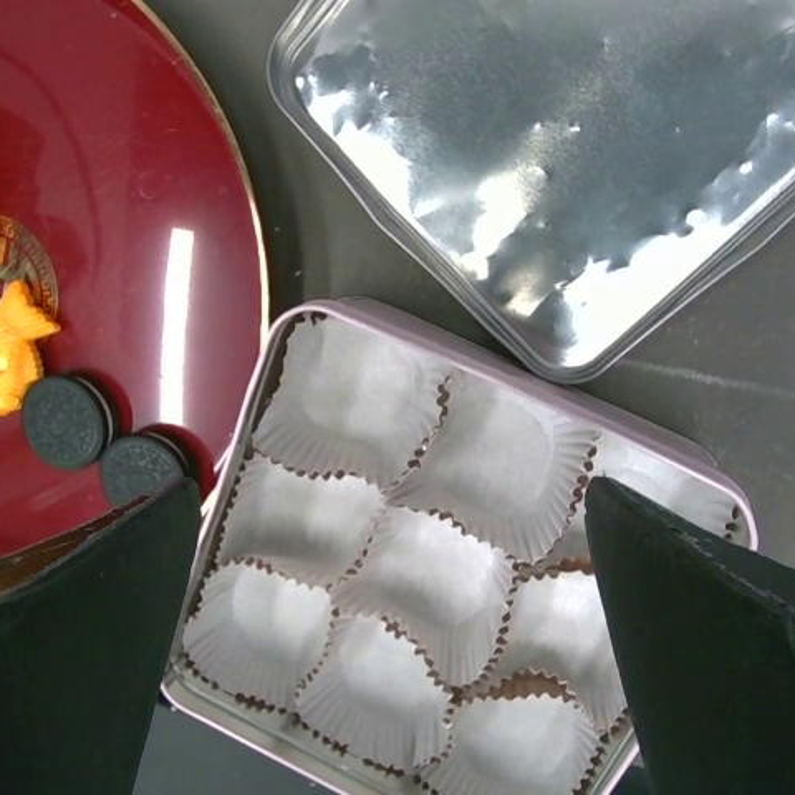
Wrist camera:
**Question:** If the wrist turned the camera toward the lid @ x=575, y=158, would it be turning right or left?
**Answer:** right

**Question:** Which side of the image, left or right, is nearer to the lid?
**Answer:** right

